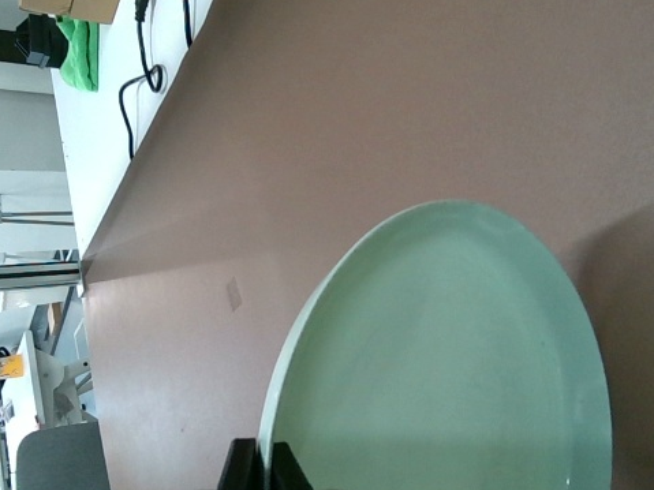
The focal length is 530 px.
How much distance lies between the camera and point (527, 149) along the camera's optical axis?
10.77 inches

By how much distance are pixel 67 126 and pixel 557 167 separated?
1108 mm

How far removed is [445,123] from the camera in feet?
1.03

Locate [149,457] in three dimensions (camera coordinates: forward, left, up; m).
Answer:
(0.791, 0.276, -0.331)

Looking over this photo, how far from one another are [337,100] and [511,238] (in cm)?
23.7

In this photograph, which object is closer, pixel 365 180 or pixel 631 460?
pixel 631 460

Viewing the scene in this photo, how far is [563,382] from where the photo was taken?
0.20 metres

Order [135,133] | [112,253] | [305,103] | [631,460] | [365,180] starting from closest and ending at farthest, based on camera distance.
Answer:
[631,460] → [365,180] → [305,103] → [135,133] → [112,253]

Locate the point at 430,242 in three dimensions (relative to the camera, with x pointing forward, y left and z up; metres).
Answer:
(0.170, -0.033, 0.001)

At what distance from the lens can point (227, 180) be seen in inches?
21.00

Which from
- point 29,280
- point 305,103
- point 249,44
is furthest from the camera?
point 29,280

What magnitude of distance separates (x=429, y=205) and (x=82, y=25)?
942 mm

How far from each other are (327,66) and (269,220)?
143 mm

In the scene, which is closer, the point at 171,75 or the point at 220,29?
the point at 220,29

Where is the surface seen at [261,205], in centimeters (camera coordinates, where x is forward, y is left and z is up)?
(48.2, 6.0, 3.6)

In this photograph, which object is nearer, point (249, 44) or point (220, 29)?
point (249, 44)

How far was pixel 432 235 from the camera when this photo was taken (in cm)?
17.0

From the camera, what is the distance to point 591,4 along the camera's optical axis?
24.6 cm

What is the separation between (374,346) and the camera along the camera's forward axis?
0.17 meters

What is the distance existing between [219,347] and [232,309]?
0.196 ft

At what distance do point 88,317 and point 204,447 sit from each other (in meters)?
0.58

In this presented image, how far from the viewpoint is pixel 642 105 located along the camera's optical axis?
23.1cm

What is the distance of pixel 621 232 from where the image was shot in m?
0.24
